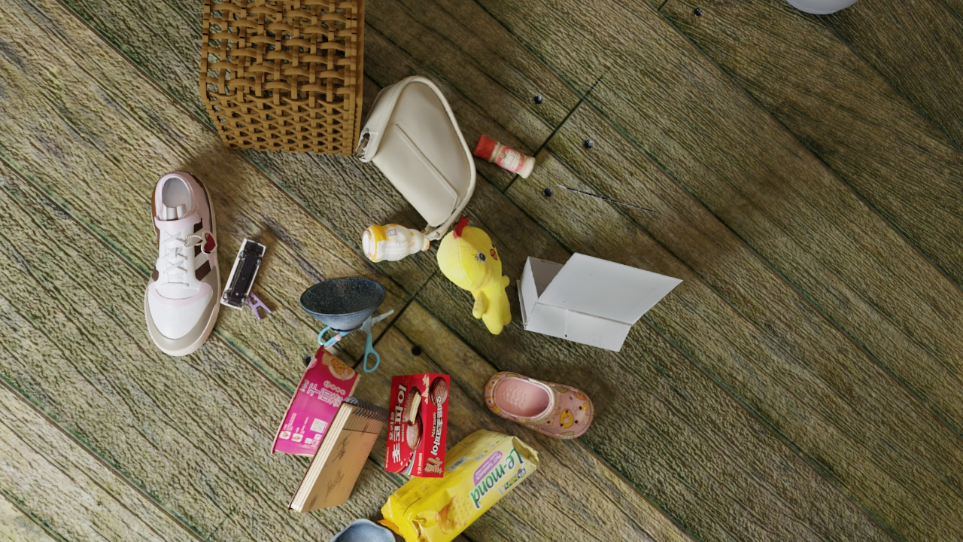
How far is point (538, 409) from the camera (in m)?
1.129
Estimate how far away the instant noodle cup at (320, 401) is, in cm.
104.9
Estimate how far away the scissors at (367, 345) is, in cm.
115.9
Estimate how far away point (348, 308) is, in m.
1.092
